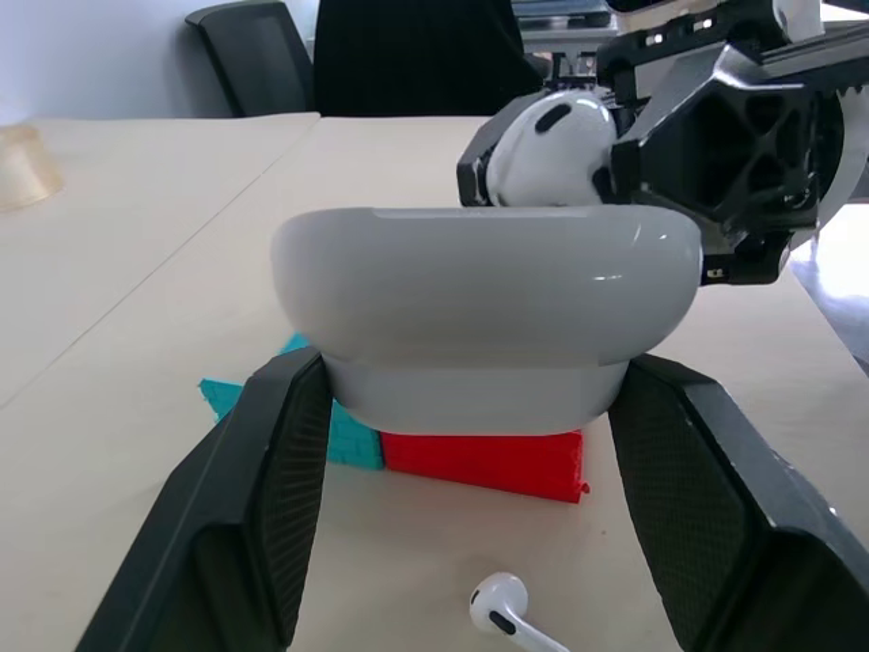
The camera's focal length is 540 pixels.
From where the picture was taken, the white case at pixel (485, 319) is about 2.8 in away.
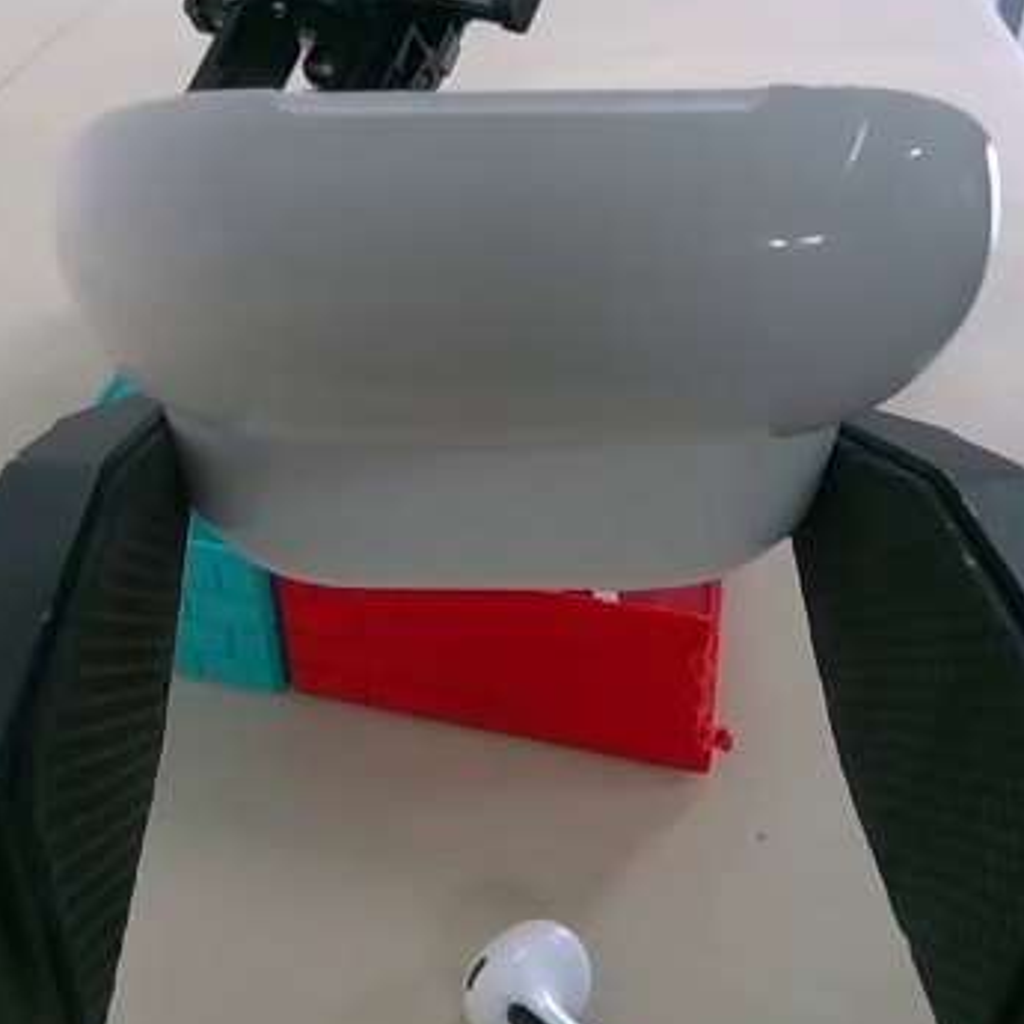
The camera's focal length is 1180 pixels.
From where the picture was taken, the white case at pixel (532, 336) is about 2.9 in away.
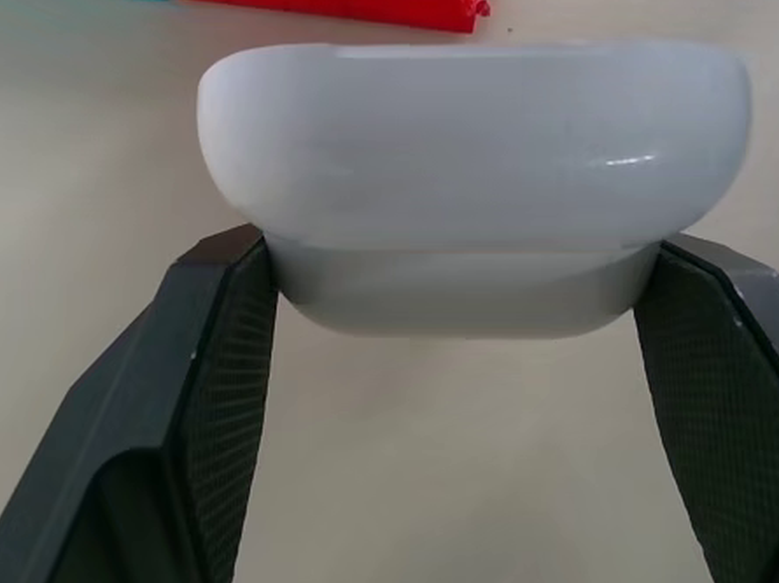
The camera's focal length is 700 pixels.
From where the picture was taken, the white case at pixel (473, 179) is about 2.8 in away.
